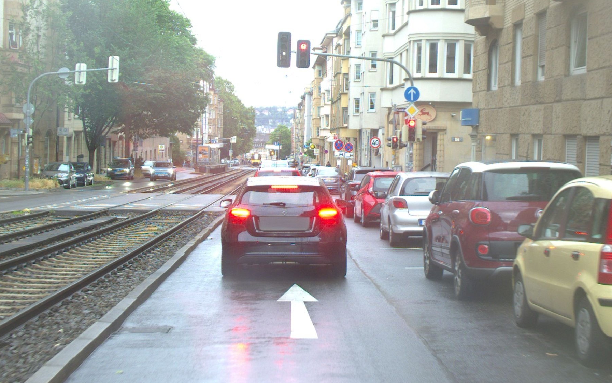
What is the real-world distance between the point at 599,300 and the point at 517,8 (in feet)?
88.5

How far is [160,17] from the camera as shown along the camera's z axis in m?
78.3

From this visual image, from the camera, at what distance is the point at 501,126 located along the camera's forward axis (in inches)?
1457

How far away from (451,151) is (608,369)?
47.3 m

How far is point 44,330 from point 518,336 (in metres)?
4.47

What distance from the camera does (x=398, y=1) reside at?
229ft

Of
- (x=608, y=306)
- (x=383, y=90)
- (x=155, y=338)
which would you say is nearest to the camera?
(x=608, y=306)

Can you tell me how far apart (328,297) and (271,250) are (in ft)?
6.07

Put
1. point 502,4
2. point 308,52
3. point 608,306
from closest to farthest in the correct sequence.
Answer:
point 608,306
point 502,4
point 308,52

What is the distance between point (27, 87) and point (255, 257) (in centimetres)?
4637

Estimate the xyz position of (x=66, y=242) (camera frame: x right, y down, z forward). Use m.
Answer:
(-4.81, 1.02, 23.41)

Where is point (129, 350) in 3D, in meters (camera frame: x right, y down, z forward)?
(-1.53, 1.37, 10.13)

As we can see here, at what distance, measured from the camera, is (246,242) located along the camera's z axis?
51.6ft

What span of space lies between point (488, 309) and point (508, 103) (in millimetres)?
23458

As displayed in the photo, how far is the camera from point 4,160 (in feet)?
218

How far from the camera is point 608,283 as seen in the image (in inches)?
347

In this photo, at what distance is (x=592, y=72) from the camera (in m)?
26.8

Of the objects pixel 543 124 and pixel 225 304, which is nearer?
pixel 225 304

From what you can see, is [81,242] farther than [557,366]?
Yes

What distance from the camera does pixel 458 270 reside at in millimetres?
13520

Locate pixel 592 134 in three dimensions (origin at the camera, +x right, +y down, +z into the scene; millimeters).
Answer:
(6317, -1242, 25874)

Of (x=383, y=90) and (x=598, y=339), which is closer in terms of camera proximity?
(x=598, y=339)

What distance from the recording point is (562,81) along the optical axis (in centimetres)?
2886
